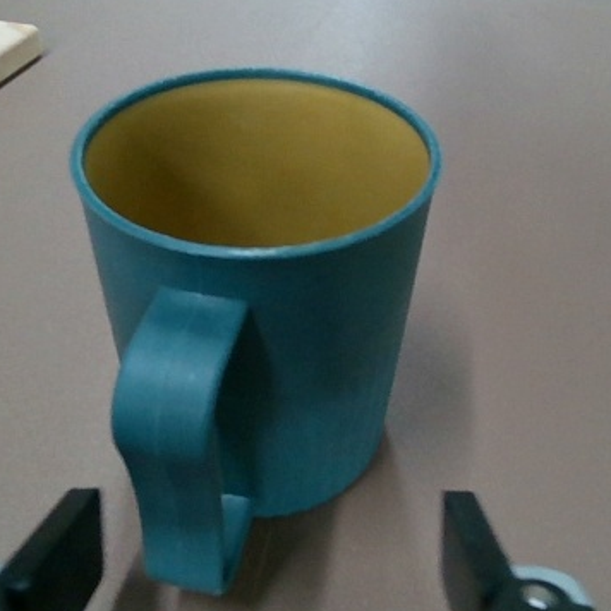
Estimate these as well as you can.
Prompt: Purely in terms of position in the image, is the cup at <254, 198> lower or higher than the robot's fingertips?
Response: higher

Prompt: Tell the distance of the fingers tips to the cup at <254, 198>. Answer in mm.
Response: 84

